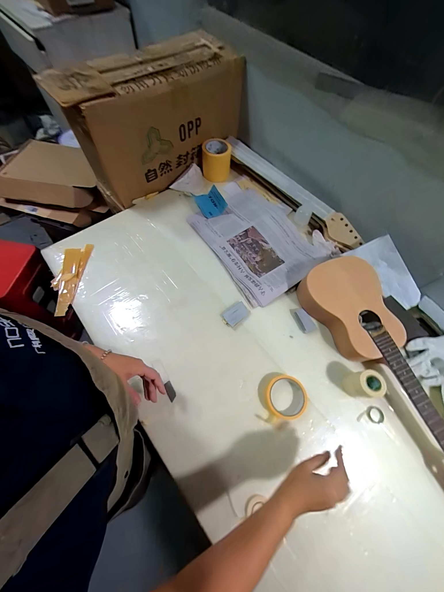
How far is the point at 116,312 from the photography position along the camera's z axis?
60.2 cm

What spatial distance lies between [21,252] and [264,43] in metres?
1.263

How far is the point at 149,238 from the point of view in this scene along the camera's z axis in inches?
28.08

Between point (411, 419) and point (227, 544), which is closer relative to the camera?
point (227, 544)

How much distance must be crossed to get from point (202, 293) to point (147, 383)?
27.6 centimetres

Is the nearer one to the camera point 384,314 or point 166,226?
point 384,314

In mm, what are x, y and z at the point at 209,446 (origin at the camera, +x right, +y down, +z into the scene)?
(-28, 330, 486)

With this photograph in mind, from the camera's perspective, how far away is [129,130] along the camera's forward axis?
60.4 cm

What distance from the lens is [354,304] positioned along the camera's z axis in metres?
0.578

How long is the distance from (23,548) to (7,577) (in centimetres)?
1.2

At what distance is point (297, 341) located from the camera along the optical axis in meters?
0.587

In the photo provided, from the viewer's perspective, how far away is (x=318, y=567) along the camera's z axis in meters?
0.406

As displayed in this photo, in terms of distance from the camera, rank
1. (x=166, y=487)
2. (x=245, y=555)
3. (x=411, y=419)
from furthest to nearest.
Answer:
(x=166, y=487) > (x=411, y=419) > (x=245, y=555)

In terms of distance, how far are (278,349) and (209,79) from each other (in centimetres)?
85.3

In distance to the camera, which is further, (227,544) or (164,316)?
(164,316)

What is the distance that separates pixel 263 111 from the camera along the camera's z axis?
0.980 m

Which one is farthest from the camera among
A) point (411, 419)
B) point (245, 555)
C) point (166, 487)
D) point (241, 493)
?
point (166, 487)

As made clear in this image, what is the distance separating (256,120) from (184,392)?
1161 mm

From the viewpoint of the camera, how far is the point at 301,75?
0.904 metres

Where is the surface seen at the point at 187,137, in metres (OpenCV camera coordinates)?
(-0.116, -0.536, 0.748)

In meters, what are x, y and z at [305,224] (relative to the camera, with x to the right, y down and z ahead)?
(0.279, -0.239, 0.739)

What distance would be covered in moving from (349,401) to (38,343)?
0.617 m

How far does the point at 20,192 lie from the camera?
0.916 m
